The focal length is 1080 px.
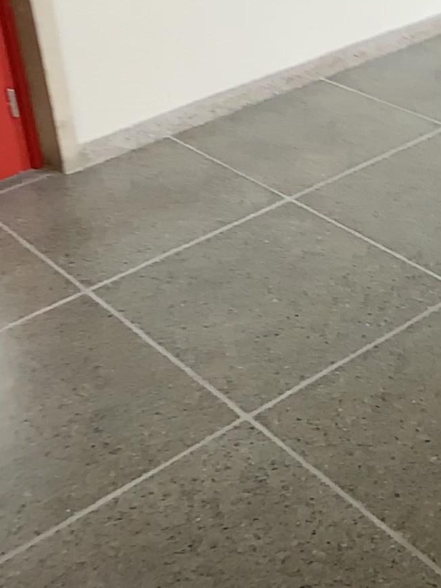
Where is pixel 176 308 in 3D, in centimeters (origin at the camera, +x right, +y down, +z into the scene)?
(-11, 3, 270)

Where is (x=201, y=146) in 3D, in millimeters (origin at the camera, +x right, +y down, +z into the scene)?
(-62, -477, 3483)

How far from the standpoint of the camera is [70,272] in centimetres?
290

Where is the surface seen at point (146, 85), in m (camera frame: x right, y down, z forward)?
(-0.25, -0.68, 3.51)

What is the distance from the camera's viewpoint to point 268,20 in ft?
12.2

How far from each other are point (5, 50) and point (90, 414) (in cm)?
136

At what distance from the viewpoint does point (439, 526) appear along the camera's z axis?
201 cm

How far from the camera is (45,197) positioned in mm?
3271

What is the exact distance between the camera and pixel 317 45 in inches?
153

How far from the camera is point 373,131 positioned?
344 cm

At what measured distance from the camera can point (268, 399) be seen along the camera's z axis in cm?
237

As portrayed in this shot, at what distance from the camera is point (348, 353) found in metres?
2.48

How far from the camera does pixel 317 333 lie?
8.37ft
